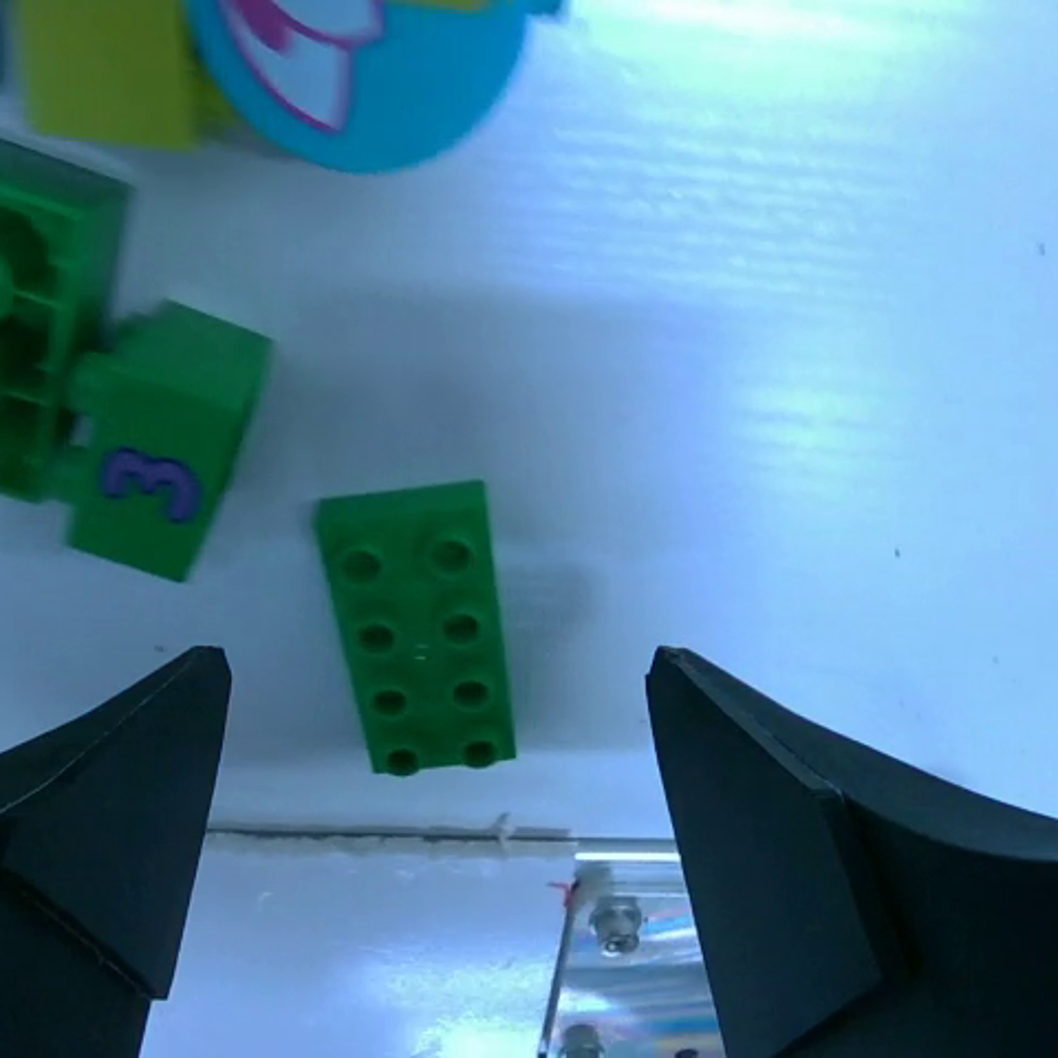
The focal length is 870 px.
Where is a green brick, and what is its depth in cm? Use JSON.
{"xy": [408, 563], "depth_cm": 15.7}
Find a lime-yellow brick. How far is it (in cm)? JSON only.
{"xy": [115, 76], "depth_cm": 9.8}
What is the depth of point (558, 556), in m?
0.17
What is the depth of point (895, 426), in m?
0.16
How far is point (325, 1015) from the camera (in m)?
0.24
